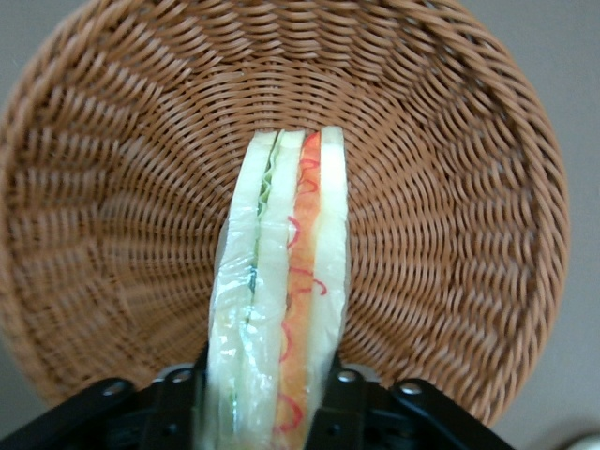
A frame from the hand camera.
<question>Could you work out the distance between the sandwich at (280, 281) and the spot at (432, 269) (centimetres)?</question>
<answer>Somewhere around 12.2 centimetres.</answer>
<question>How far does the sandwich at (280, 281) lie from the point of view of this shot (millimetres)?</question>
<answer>It's 142 millimetres away.</answer>
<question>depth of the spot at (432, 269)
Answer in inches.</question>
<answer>Depth: 8.9 inches.</answer>
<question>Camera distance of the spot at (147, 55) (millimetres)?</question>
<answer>The depth is 188 millimetres.</answer>
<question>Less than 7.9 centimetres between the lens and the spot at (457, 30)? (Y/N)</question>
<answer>N</answer>
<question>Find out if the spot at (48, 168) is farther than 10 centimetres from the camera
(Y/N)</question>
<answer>Y</answer>
